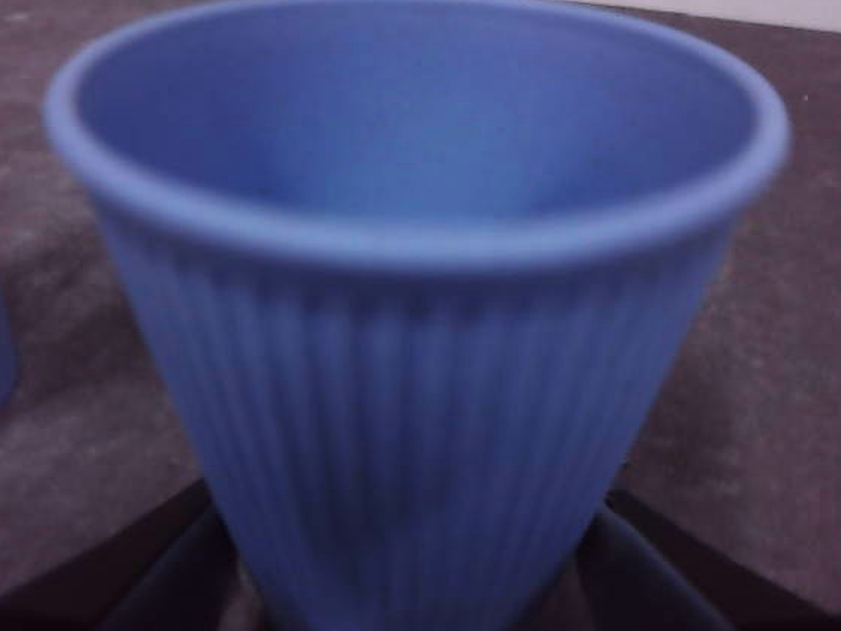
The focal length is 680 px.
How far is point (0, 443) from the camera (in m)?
0.17
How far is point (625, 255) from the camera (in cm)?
5.6
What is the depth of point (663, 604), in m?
0.09
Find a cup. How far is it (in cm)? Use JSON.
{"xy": [411, 341], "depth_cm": 5.8}
